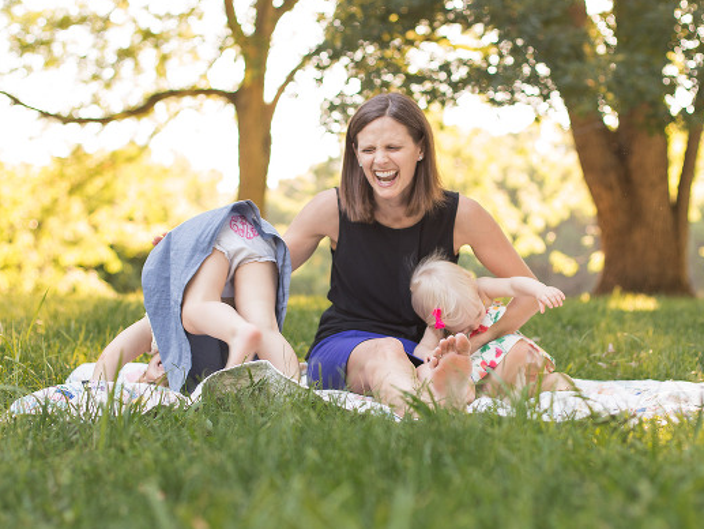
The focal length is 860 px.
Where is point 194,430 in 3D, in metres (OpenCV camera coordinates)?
(-0.43, 0.45, 2.36)

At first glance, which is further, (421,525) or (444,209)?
(444,209)

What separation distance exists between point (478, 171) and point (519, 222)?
604 cm

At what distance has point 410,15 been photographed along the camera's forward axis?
25.9 ft

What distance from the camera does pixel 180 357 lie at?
3241 mm

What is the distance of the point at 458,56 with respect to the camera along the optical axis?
26.9ft

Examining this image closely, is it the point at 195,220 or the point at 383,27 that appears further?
the point at 383,27

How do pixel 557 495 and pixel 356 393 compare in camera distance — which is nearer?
pixel 557 495

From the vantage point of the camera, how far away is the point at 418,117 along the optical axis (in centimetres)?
361

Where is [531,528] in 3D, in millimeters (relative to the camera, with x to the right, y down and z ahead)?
(306, 449, 1452)

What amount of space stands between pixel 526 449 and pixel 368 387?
1.38 meters

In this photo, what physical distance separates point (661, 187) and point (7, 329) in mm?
7292

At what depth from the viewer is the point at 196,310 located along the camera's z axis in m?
3.15

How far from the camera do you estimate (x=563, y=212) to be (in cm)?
2105

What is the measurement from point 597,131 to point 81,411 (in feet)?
25.7

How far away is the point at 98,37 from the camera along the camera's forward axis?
12.6 meters

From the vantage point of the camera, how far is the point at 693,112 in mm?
7664

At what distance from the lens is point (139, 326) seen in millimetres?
3478

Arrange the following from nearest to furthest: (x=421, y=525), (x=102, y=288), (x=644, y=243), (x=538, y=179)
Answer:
(x=421, y=525) → (x=644, y=243) → (x=102, y=288) → (x=538, y=179)

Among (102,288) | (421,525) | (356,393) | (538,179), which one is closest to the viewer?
(421,525)

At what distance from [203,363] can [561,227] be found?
1411 inches

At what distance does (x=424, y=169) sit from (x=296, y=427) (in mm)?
1672

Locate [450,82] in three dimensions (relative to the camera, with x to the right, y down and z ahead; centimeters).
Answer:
(91, -168, 789)
